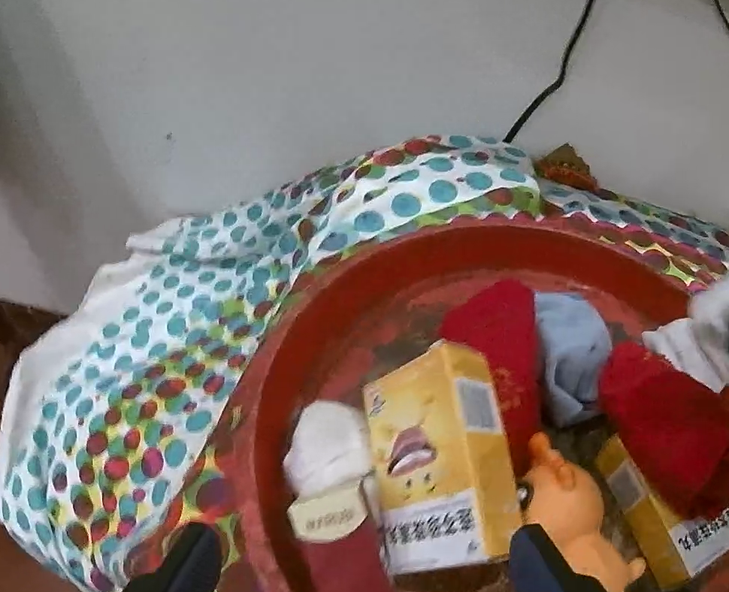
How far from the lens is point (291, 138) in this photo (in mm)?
541

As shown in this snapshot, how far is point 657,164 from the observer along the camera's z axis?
0.399 meters

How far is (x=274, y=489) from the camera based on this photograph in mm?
192

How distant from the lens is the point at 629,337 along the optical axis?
0.937ft

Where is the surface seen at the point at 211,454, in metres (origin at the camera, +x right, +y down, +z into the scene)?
(-0.084, 0.084, 0.232)

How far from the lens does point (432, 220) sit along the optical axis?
1.156ft

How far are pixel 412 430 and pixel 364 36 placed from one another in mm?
414

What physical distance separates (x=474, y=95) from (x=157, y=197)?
500 mm

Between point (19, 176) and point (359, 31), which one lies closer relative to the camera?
point (359, 31)

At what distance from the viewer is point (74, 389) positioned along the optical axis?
40.3 cm

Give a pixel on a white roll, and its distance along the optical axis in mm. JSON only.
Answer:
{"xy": [330, 446], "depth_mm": 196}

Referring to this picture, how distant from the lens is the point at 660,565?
160 millimetres

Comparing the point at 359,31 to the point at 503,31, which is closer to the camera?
the point at 503,31

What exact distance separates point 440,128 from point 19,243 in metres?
1.006

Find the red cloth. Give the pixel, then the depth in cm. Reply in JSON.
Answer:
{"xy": [676, 438], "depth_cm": 15.8}

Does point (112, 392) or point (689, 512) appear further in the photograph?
point (112, 392)

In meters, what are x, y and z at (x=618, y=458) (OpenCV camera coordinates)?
(0.129, 0.075, 0.196)

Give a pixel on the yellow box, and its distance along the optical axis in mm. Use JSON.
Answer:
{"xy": [438, 460], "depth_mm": 163}

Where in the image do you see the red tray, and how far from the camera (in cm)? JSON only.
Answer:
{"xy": [521, 243], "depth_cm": 31.8}

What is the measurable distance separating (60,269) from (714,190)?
119.5cm

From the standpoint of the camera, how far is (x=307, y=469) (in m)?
0.192
